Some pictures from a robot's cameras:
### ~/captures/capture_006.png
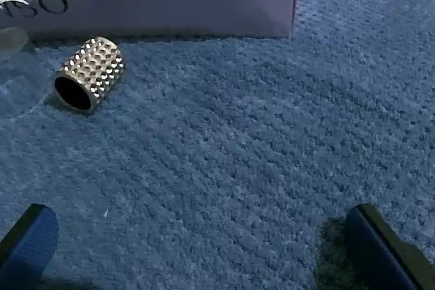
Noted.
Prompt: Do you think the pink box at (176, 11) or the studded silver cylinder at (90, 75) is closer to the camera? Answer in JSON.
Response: {"answer": "studded silver cylinder"}

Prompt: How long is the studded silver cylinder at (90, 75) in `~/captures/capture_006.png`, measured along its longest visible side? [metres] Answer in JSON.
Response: {"answer_m": 0.038}

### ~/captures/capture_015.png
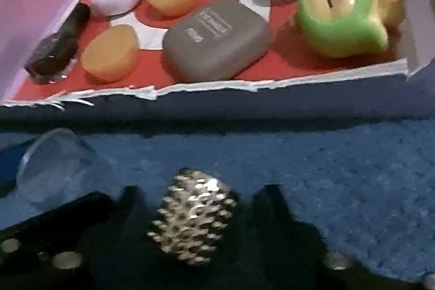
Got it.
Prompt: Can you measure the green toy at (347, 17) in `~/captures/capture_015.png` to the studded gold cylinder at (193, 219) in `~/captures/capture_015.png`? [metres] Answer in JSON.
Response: {"answer_m": 0.094}

